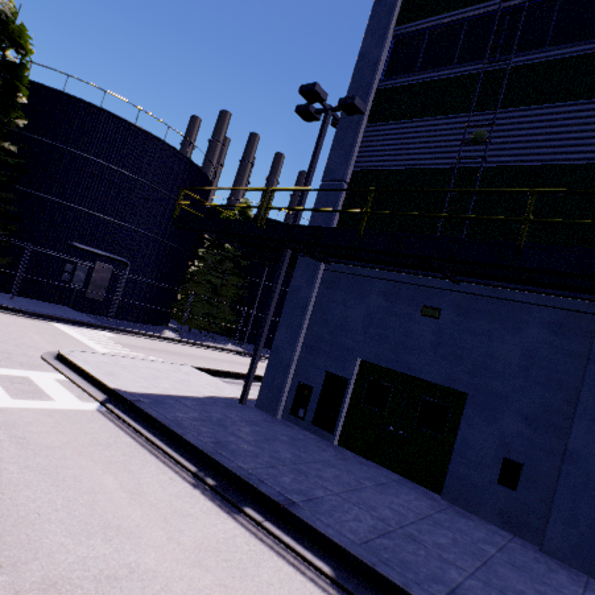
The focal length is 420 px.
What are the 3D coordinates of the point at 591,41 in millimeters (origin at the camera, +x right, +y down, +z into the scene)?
(6708, -5830, 9663)

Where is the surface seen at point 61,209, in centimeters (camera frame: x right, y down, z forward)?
(-1397, -522, 2505)

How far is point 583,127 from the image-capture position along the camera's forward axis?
368 inches

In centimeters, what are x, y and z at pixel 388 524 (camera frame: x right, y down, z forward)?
(154, 385, 711)

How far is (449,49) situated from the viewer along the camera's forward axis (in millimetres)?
12146

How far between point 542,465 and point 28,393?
10825mm

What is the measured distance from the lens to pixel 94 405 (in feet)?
31.7

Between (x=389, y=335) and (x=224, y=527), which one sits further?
(x=389, y=335)

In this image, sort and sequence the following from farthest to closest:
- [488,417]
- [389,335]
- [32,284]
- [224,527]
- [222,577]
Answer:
[32,284]
[389,335]
[488,417]
[224,527]
[222,577]

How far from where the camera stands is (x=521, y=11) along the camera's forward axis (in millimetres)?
10715

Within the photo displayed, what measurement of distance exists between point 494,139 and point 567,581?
938 centimetres

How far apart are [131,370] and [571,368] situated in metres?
11.8

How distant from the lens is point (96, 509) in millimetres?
5524

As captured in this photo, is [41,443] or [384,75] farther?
[384,75]

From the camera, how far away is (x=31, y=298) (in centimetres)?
2468

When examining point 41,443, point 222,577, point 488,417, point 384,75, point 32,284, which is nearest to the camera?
point 222,577

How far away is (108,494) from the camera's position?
236 inches

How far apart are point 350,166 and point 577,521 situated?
10.3 m

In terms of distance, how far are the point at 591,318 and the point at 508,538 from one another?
4.61m

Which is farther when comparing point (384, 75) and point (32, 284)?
point (32, 284)

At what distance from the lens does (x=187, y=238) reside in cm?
3280

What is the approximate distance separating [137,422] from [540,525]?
8.41m

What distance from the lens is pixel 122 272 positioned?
25.8 m
